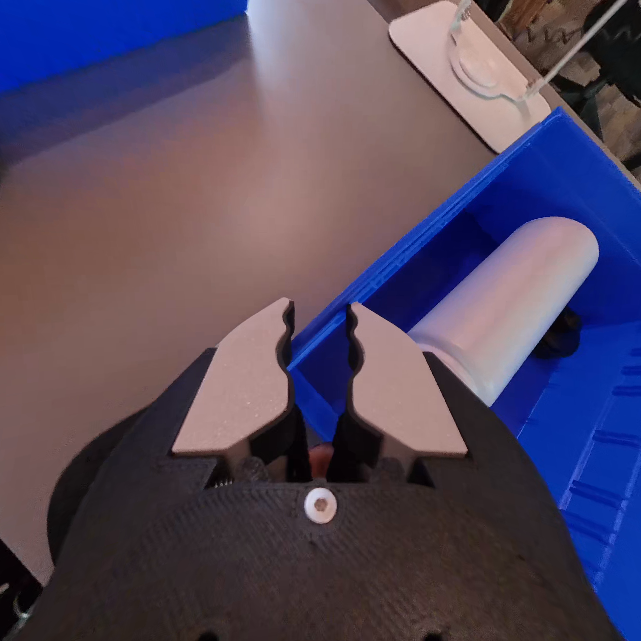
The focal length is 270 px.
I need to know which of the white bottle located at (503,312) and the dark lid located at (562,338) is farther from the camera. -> The dark lid.
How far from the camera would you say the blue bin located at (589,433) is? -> Approx. 21.3 cm.
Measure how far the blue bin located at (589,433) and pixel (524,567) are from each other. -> Approx. 25.2 cm.
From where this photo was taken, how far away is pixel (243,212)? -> Approx. 23.0 cm.
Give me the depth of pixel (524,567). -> Approx. 4.4 cm.
